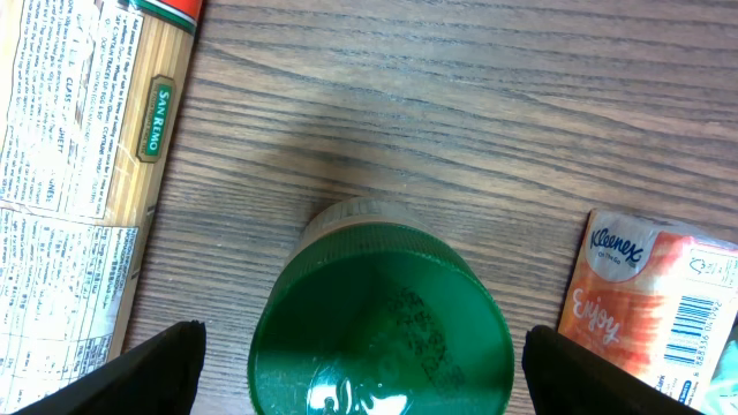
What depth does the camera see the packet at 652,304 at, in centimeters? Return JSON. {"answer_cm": 13}
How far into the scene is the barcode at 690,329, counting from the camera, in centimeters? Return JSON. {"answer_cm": 13}
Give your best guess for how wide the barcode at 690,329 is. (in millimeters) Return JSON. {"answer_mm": 12}
